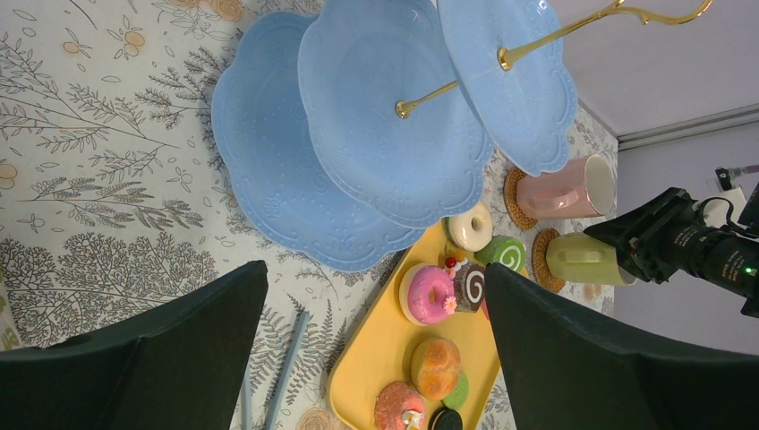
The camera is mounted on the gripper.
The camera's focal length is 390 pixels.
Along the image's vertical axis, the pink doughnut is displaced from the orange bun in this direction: up.
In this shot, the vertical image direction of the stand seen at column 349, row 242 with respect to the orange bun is up.
